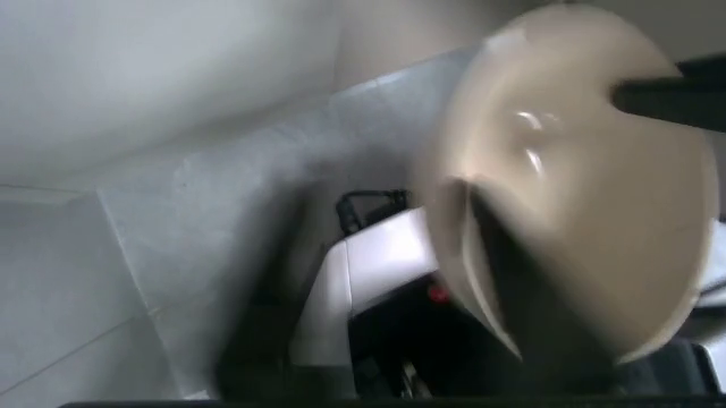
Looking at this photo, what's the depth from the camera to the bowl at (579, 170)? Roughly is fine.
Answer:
About 9 in.
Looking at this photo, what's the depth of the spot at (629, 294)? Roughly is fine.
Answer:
About 8 in.
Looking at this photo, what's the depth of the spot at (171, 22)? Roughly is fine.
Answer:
About 10 in.
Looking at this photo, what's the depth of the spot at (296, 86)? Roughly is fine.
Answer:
About 19 in.
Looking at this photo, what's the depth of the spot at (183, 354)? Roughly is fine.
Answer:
About 27 in.
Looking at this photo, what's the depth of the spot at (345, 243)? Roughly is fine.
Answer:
About 19 in.
